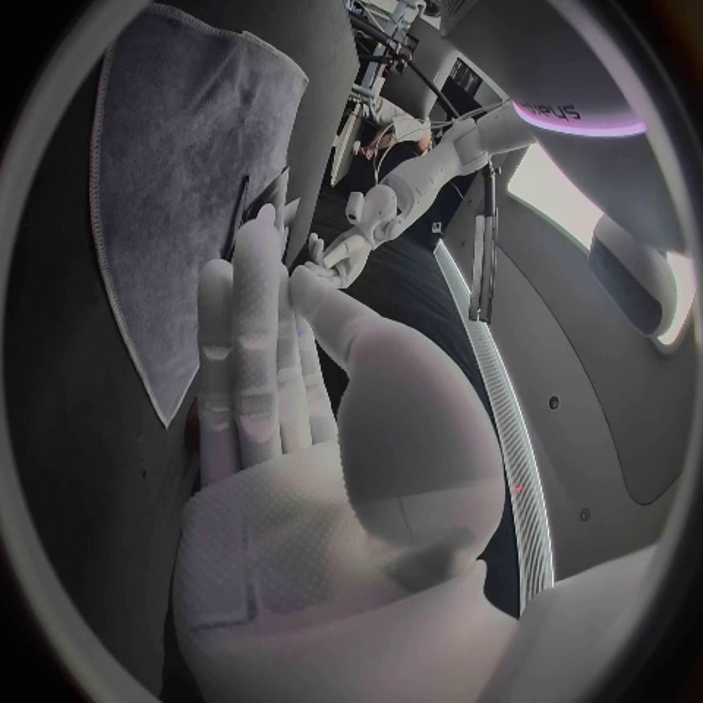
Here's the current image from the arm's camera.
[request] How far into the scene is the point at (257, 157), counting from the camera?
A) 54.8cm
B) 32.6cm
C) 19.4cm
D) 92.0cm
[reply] C
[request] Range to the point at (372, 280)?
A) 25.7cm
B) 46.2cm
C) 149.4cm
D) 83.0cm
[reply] C
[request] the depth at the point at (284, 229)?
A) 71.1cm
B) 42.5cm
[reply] B
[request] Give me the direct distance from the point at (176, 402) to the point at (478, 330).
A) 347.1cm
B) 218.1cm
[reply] B
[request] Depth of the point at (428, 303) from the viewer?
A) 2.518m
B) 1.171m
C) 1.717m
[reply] C
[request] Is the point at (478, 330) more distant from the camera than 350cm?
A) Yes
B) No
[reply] B
